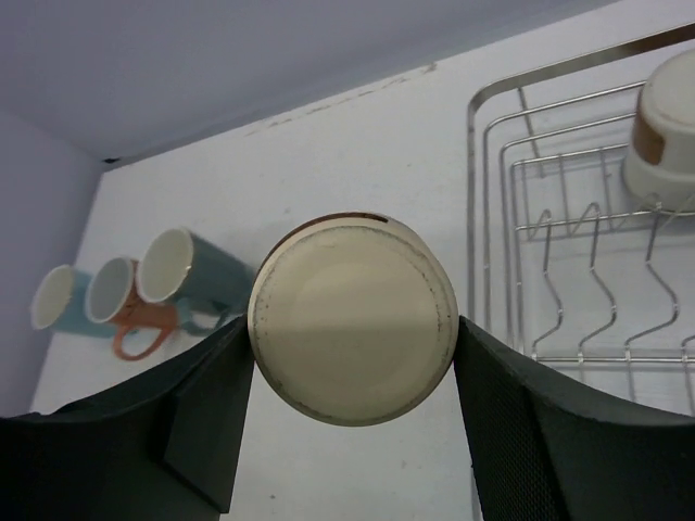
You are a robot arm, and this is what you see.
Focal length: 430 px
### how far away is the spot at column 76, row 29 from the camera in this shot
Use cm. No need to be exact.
approximately 53 cm

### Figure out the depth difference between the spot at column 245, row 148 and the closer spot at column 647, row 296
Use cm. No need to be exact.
approximately 30 cm

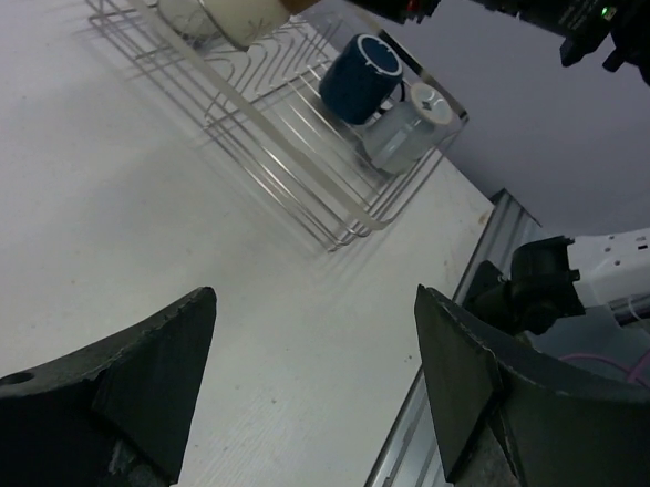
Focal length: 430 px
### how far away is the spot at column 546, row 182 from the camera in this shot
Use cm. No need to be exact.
approximately 72 cm

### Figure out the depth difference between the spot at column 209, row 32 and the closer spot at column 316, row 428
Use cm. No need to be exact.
approximately 14 cm

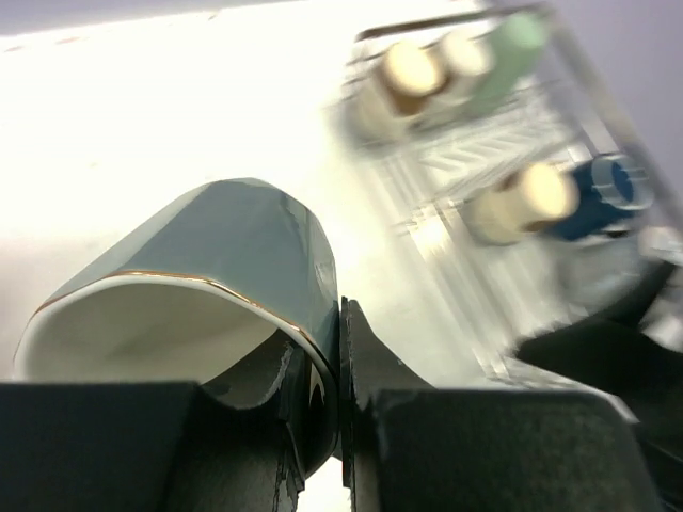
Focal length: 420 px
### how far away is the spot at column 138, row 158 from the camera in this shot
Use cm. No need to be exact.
approximately 42 cm

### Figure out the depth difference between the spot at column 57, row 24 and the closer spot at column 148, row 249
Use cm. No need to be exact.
approximately 31 cm

